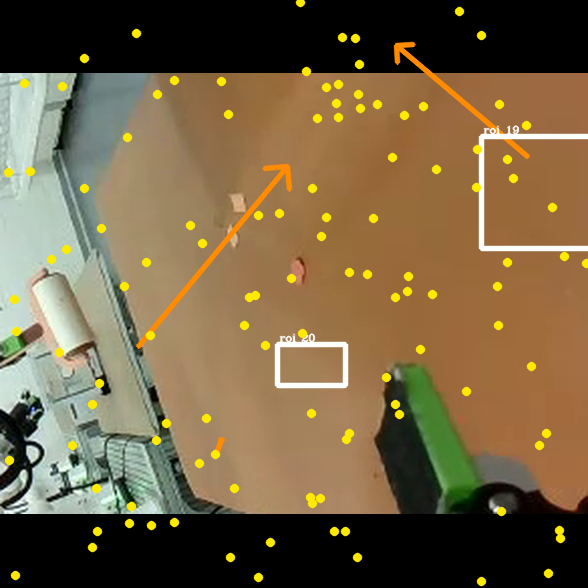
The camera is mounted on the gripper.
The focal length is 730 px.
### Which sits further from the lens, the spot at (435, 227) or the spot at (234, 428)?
spot at (234, 428)

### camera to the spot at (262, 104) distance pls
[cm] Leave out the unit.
67.5

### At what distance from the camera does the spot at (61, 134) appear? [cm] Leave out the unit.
529.9

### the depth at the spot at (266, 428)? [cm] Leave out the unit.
93.0

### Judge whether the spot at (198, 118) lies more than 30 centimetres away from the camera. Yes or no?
Yes.

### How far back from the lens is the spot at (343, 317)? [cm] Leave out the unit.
65.5

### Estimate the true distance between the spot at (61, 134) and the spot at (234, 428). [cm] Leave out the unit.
478.0

